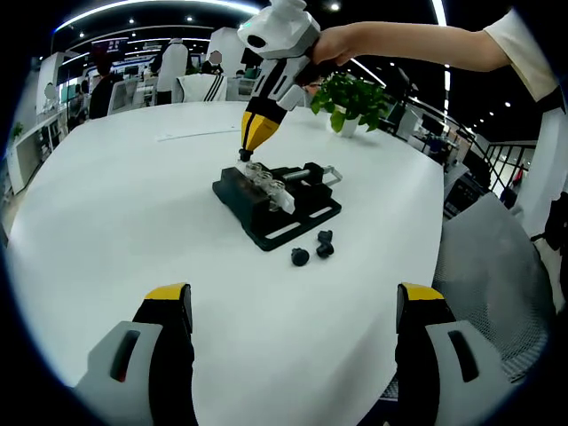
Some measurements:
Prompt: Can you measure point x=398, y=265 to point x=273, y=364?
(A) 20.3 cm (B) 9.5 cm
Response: (A) 20.3 cm

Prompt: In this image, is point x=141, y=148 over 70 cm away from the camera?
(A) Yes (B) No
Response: (B) No

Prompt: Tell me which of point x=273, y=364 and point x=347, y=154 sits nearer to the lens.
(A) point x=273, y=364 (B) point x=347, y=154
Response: (A) point x=273, y=364

